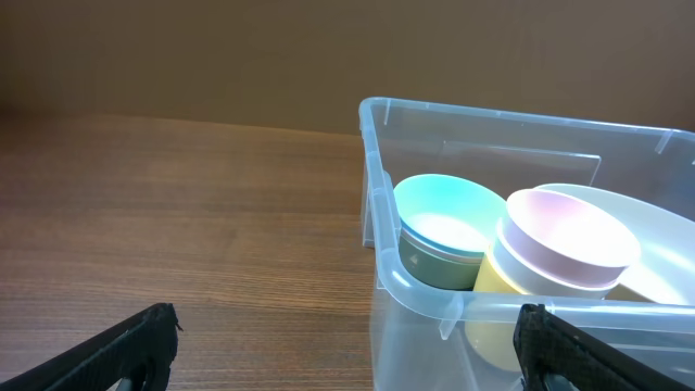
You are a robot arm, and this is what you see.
Only counting the approach direction, the container at (513,151) is forward of the fingertip plane by 31 centimetres.
The gripper's remaining advance to be level with the small pale pink bowl at (582,253) is 10 centimetres.
To bring the tool in line with the container at (513,151), nudge it right.
I need to move sideways to line up with the small pale pink bowl at (582,253), and the move is 14 centimetres to the right.
